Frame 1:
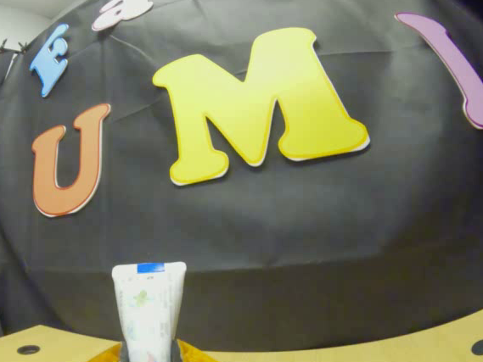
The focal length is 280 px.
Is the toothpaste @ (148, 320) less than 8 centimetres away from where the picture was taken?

no

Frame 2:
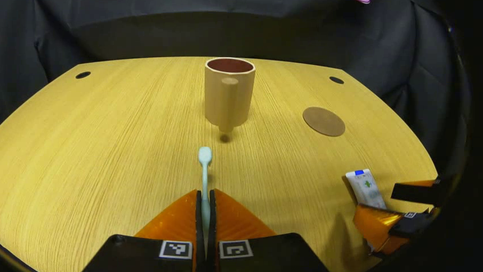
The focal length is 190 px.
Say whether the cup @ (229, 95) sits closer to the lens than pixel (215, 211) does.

no

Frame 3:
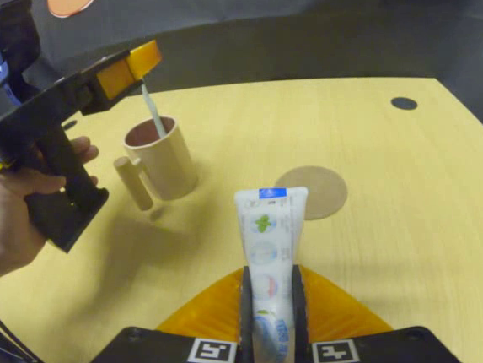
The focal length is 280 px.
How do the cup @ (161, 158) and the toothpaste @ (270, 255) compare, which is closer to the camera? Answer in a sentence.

The cup @ (161, 158) and the toothpaste @ (270, 255) differ in depth, and the closer of them is the toothpaste.

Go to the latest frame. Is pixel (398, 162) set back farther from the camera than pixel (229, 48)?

no

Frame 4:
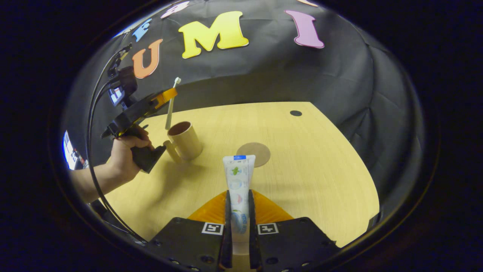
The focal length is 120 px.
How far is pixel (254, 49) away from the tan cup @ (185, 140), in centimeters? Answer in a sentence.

Pixel (254, 49) and the tan cup @ (185, 140) sit about 50.1 centimetres from each other.

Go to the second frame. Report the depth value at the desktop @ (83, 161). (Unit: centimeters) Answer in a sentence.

Looking through the camera, the desktop @ (83, 161) is about 17.4 centimetres away.

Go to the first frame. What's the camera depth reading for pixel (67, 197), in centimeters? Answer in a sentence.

Pixel (67, 197) lies at roughly 54.5 centimetres from the camera.

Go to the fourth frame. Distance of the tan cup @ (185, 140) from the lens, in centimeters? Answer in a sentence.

The range from the camera to the tan cup @ (185, 140) is 26.9 centimetres.

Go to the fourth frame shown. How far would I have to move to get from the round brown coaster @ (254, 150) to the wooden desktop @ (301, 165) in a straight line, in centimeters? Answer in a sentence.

The distance of the round brown coaster @ (254, 150) from the wooden desktop @ (301, 165) is about 12.9 centimetres.

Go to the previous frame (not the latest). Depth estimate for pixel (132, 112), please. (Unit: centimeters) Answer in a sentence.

Measured from the camera, pixel (132, 112) is 58.8 centimetres away.

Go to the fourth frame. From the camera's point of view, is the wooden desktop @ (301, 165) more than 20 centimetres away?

yes

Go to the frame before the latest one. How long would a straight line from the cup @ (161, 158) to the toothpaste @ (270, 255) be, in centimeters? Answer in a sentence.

The real-world distance between the cup @ (161, 158) and the toothpaste @ (270, 255) is approximately 20.0 centimetres.

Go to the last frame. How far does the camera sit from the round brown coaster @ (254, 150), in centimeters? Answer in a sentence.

Measured from the camera, the round brown coaster @ (254, 150) is 31.9 centimetres away.

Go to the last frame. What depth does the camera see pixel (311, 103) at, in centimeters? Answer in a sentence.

Pixel (311, 103) is at a depth of 53.6 centimetres.

